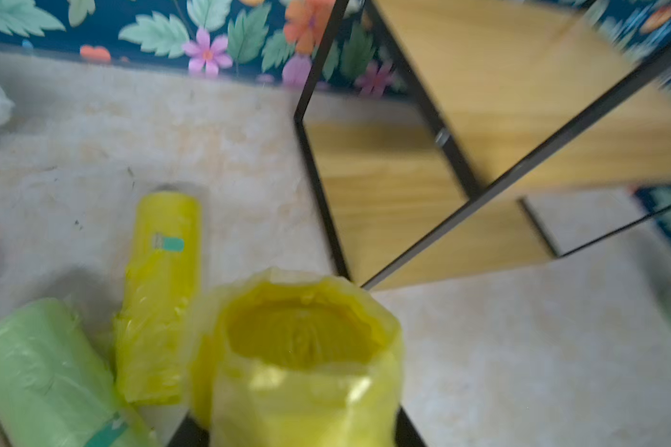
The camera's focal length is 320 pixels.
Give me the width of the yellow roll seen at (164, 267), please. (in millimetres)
43
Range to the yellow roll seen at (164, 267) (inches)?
9.0
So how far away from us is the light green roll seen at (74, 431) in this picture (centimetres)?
17.0
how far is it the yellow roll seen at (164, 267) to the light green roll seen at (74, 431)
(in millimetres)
93
